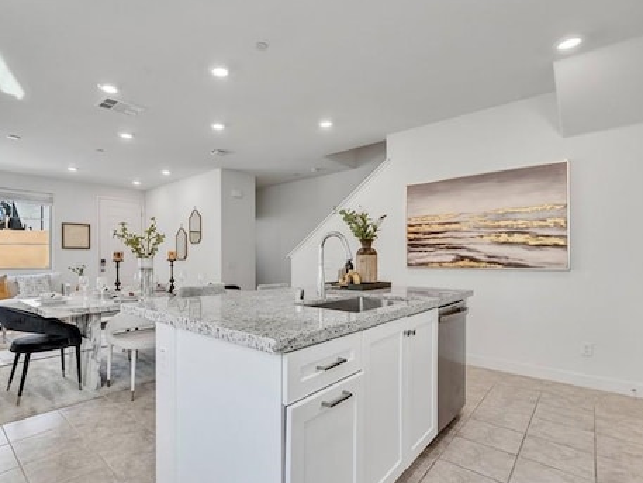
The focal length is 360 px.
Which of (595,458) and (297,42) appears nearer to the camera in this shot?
(595,458)

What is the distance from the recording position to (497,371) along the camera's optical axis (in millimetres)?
3722

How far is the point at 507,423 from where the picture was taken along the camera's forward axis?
101 inches

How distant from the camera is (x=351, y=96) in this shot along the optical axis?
139 inches

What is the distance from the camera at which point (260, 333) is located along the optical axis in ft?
3.65

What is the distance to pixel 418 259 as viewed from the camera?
4225 mm

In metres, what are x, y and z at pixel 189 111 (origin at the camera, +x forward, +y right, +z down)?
(3.71, -1.40, -1.34)

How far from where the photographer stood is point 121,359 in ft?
12.1

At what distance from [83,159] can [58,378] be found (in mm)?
3641

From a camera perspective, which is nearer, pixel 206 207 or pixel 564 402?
pixel 564 402

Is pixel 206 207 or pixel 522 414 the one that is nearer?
pixel 522 414

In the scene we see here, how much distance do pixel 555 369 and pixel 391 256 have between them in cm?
187

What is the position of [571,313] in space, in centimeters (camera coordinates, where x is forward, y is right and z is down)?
(347, 219, 65)

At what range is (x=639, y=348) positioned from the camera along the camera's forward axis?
127 inches

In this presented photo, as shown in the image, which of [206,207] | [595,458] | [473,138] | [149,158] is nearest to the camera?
[595,458]

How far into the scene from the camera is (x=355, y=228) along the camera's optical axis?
2.79 metres

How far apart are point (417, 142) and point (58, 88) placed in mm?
3652

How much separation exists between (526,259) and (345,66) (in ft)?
7.89

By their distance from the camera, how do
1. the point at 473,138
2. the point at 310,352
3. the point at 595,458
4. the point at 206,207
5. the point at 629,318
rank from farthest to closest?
the point at 206,207, the point at 473,138, the point at 629,318, the point at 595,458, the point at 310,352

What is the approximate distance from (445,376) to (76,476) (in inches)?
83.0

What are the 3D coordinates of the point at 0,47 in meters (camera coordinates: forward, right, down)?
(2.39, -2.28, -1.37)

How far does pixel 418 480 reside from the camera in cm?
185

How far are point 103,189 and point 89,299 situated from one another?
4910mm
